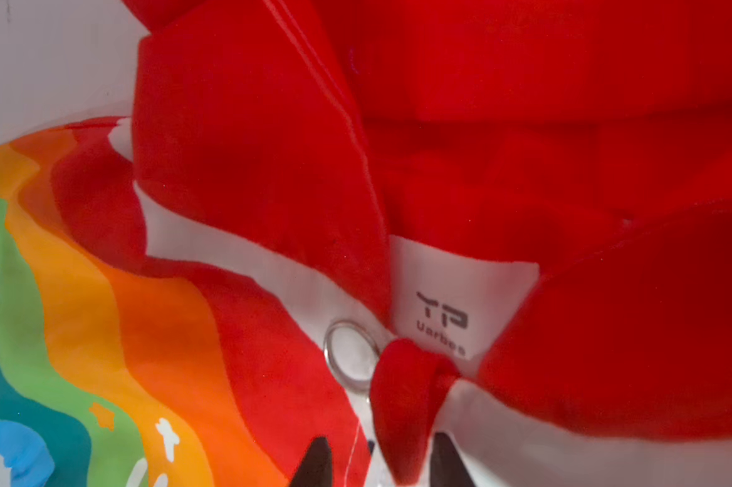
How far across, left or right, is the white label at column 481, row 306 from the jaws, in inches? Right: 1.0 inches
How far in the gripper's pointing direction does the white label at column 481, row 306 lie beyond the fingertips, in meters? 0.030 meters
